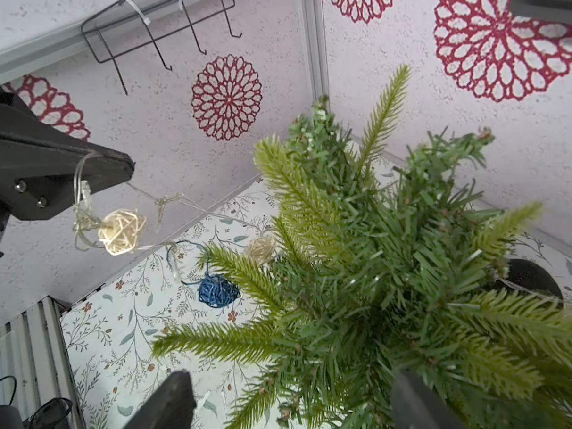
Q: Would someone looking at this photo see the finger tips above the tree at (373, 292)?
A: No.
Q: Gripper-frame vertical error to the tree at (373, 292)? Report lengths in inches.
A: The gripper should go 1.2 in down.
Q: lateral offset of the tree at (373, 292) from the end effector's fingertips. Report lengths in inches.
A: Approximately 1.8 in right.
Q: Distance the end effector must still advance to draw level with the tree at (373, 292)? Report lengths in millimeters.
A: 79 mm.
